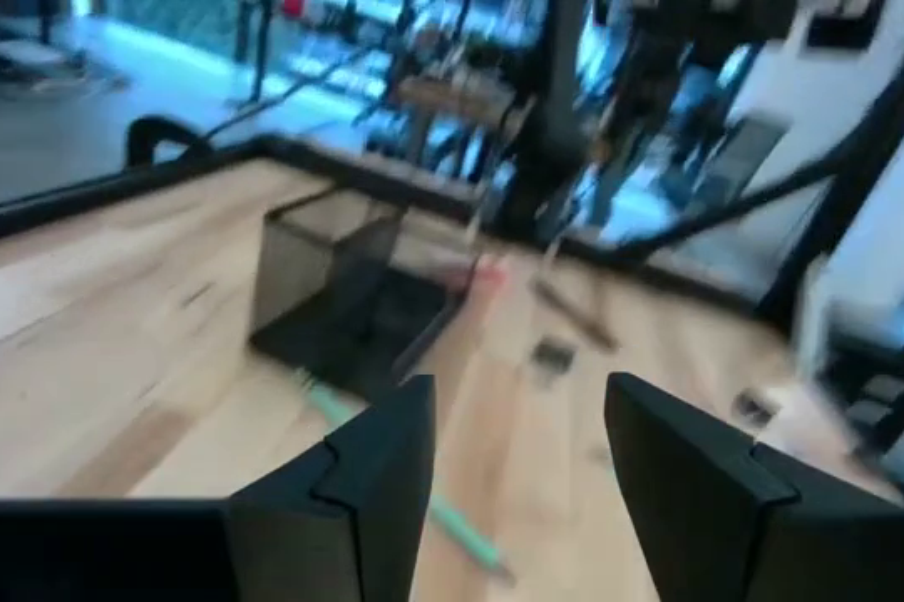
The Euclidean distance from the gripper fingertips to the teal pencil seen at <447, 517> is 8.2 in.
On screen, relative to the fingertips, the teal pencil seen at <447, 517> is lower.
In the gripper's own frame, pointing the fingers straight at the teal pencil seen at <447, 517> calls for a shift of 1.0 in to the left and 6.0 in down.
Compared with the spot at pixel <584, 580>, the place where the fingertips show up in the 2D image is higher.
